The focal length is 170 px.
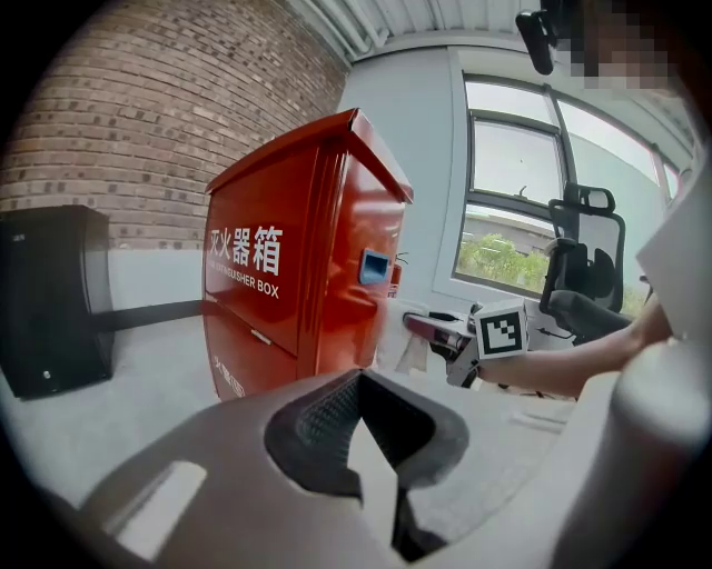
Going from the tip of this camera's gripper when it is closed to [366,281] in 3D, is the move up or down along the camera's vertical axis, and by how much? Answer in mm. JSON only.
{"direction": "up", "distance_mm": 58}

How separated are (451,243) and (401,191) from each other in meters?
0.876

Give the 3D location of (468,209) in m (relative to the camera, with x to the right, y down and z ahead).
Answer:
(0.872, -0.604, 1.112)

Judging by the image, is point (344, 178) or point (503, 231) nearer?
point (344, 178)

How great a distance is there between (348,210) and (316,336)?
0.107 meters

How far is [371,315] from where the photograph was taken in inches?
8.71

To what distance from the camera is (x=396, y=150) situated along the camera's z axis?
0.995m

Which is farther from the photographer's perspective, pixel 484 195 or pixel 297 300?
pixel 484 195

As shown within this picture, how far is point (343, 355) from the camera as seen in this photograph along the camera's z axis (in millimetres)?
180

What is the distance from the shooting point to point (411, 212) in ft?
3.299

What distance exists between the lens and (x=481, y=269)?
3.687ft

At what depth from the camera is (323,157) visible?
0.112 m

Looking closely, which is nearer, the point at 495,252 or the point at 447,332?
the point at 447,332

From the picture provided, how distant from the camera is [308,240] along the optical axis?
12.4cm

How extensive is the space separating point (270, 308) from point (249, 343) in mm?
79

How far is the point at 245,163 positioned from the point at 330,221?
16.1cm

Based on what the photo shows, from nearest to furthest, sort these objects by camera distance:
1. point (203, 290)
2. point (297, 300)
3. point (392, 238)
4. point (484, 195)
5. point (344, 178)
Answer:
1. point (344, 178)
2. point (297, 300)
3. point (392, 238)
4. point (203, 290)
5. point (484, 195)

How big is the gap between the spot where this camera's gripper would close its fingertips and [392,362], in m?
0.226

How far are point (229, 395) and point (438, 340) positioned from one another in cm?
42.3

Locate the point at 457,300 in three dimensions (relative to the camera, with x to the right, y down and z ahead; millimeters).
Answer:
(597, 87, 916)

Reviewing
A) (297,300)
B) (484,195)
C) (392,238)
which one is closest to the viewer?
(297,300)

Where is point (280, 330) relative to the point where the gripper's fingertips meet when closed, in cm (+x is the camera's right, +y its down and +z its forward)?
(-8.2, -1.0, 4.1)

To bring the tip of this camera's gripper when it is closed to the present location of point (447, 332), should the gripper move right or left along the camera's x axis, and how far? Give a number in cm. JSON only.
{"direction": "right", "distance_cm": 12.8}

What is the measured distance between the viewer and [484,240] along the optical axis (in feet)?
3.598

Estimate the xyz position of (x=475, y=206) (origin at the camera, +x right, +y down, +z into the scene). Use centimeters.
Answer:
(92.4, -63.0, 108.7)

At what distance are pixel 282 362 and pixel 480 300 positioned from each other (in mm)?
1057

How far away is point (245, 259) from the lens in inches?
6.75
